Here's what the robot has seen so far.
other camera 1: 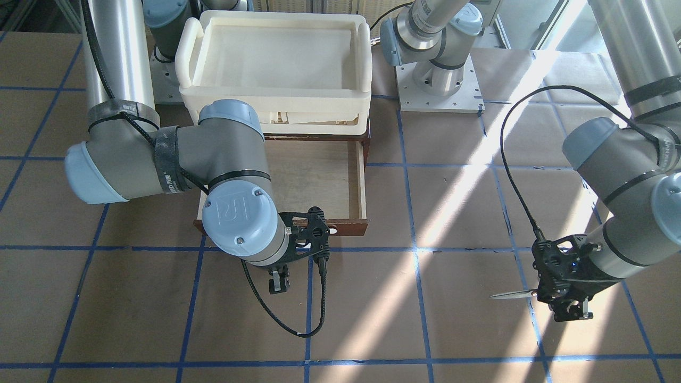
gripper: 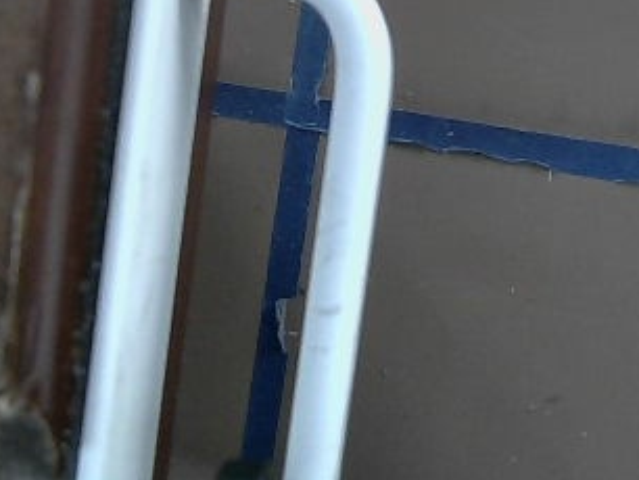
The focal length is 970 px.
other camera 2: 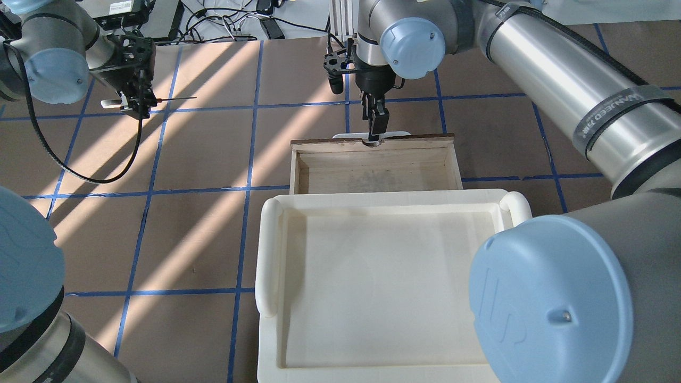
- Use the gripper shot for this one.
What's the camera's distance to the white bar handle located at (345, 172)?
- 5.2 inches.
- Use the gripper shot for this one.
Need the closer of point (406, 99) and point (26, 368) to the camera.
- Point (26, 368).
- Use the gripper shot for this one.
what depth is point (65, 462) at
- 5.2 inches.
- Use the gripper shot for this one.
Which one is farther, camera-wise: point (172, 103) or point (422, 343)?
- Point (422, 343).
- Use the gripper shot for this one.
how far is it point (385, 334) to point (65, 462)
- 6.0 inches.
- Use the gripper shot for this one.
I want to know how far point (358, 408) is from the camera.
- 11.1 inches.
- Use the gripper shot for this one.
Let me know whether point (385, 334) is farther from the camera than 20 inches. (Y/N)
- N.
